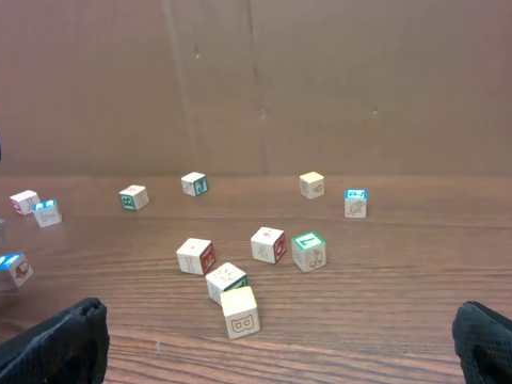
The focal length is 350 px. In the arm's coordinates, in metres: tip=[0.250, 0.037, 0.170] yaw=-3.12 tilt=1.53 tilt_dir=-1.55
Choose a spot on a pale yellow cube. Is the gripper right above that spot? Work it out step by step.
Pale yellow cube: pixel (239, 303)
Spot straight below the gripper: below the image
Offset right in the image ≈ -0.058 m
Offset up in the image ≈ 0.164 m
Image right, in the arm's axes = (cos(yaw), sin(yaw)) = (cos(-3.12), sin(-3.12)) = (-1.000, -0.022)
Image up, in the arm's axes = (-sin(yaw), cos(yaw)) = (0.022, -1.000)
Move = offset right · image right + offset up · image up = -0.058 · (-1.000, -0.022) + 0.164 · (0.022, -1.000) = (0.062, -0.163) m
New position = tip + move = (0.250, 0.037) + (0.062, -0.163) = (0.312, -0.126) m
Distance to move = √(0.062² + (-0.163)²) = 0.174 m
Lined up (within 0.02 m)? 0.174 ≥ 0.02, so no
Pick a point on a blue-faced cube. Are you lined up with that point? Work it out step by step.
Blue-faced cube: pixel (9, 271)
Spot straight below the gripper: below the image
Offset right in the image ≈ -0.336 m
Offset up in the image ≈ 0.236 m
Image right, in the arm's axes = (cos(yaw), sin(yaw)) = (cos(-3.12), sin(-3.12)) = (-1.000, -0.022)
Image up, in the arm's axes = (-sin(yaw), cos(yaw)) = (0.022, -1.000)
Move = offset right · image right + offset up · image up = -0.336 · (-1.000, -0.022) + 0.236 · (0.022, -1.000) = (0.341, -0.229) m
New position = tip + move = (0.250, 0.037) + (0.341, -0.229) = (0.591, -0.192) m
Distance to move = √(0.341² + (-0.229)²) = 0.411 m
Lined up (within 0.02 m)? 0.411 ≥ 0.02, so no
